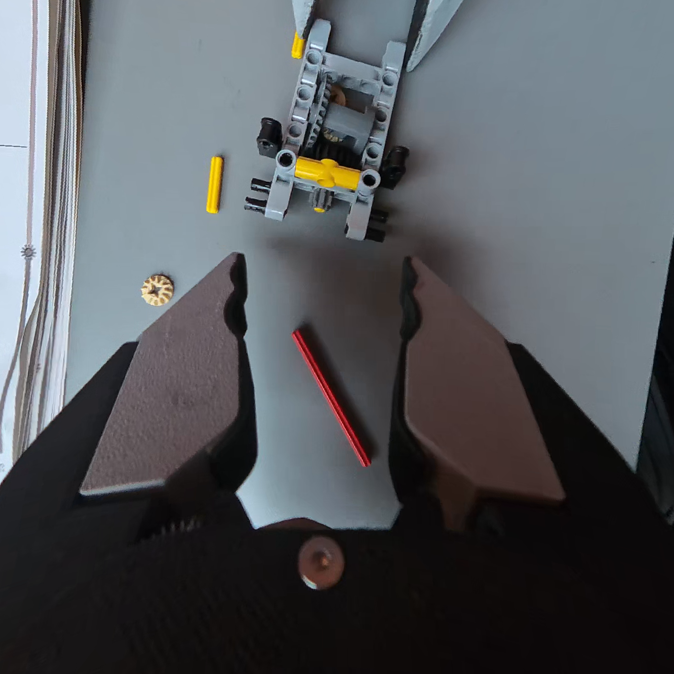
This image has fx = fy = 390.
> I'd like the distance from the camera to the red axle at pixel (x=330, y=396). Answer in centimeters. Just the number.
16.3
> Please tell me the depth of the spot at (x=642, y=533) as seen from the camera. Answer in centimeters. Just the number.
6.2
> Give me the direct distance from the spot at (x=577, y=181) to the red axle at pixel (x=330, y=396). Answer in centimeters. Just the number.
14.3
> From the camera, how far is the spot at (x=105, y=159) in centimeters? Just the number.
15.3
